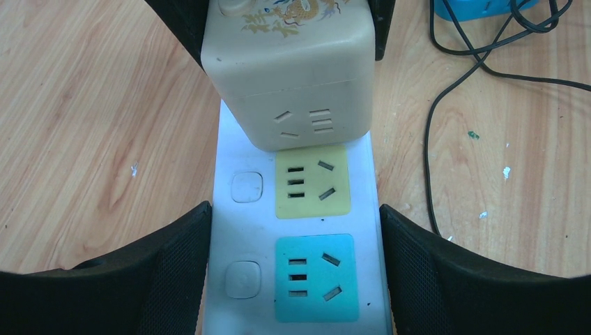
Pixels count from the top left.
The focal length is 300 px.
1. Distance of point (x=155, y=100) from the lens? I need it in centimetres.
21.4 centimetres
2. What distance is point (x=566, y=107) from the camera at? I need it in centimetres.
16.0 centimetres
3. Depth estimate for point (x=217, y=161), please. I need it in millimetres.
151 millimetres
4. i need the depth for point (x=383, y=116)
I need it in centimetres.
17.7 centimetres
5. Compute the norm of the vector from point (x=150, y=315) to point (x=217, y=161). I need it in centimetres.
8.1 centimetres
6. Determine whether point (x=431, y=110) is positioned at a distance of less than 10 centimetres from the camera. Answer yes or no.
no
